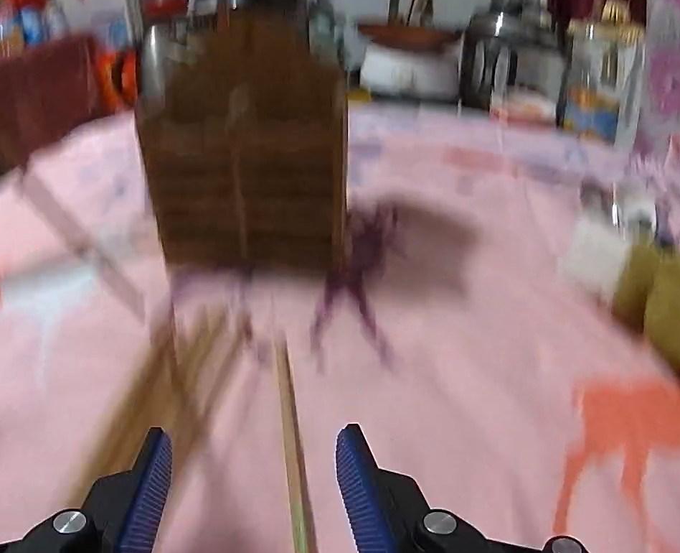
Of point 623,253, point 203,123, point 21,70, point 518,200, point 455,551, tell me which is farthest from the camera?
point 21,70

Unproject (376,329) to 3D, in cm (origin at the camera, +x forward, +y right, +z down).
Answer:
(28.6, 2.4, 3.4)

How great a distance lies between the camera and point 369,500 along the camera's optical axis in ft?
0.278

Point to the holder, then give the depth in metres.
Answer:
[246, 154], 0.283 metres

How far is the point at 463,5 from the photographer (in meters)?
1.888

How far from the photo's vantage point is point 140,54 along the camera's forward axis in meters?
0.949

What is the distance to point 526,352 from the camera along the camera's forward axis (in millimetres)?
270

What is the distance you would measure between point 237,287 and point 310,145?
0.383 feet

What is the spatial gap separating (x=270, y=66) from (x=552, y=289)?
26.5 centimetres

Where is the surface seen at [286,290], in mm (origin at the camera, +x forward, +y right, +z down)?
(316, -38, 10)

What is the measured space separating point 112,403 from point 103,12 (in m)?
2.631

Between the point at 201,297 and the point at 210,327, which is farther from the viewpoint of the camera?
the point at 201,297

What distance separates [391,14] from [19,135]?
197.0cm

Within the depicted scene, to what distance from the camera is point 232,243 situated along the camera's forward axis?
323 mm

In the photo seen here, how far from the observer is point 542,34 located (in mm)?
782

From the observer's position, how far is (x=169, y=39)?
3.109 feet

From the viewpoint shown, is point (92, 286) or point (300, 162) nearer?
point (300, 162)

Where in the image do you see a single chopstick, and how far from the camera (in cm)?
(298, 498), 18.7 cm

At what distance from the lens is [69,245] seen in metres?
0.373
